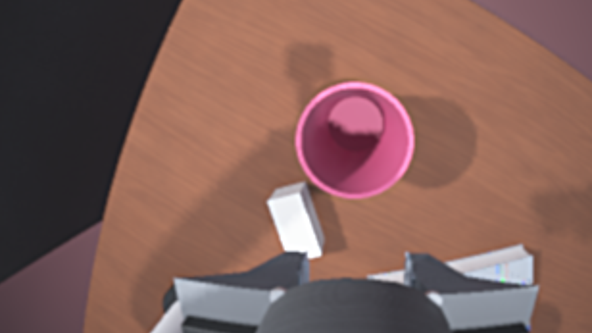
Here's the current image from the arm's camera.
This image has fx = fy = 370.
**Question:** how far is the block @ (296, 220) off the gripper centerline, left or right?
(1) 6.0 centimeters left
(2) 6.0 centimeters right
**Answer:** 1

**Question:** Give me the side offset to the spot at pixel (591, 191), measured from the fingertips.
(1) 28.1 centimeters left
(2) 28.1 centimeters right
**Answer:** 2

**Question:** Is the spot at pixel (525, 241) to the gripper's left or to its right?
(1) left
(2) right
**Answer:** 2

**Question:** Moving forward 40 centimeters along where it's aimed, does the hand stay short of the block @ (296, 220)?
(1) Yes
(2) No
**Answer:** 2

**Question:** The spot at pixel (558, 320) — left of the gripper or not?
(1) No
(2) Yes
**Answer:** 1

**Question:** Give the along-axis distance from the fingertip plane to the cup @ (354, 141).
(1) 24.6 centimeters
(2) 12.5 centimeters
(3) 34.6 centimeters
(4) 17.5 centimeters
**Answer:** 1

